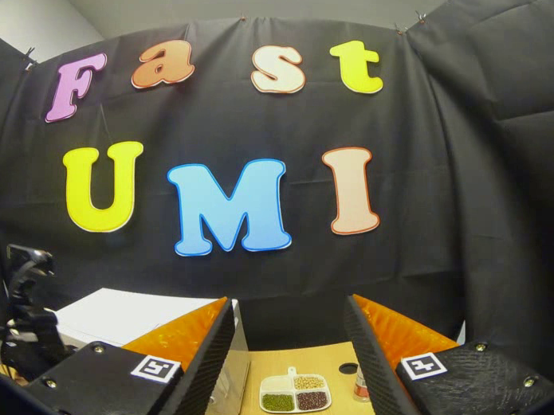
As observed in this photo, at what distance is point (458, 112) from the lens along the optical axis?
1.852ft

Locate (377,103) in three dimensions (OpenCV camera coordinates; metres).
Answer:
(0.334, -0.389, 0.736)

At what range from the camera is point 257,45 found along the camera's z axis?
28.27 inches

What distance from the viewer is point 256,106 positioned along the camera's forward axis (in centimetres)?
70.8

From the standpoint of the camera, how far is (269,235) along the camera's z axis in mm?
704

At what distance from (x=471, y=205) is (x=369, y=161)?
0.345 meters

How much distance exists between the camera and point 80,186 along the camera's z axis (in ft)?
2.057

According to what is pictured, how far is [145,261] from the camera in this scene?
665 millimetres

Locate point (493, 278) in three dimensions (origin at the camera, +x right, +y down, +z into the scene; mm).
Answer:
(554, 221, 456)

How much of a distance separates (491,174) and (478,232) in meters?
0.176

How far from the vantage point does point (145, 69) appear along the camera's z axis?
668mm

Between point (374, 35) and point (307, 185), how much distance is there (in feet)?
2.544

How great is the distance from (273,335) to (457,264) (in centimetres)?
61.4

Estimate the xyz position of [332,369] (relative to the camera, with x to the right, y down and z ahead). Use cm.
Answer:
(13.4, 47.3, 51.4)

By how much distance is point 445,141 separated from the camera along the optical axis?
0.637m

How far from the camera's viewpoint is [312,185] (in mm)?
718

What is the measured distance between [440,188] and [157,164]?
0.850 metres

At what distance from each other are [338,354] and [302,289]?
0.812 ft
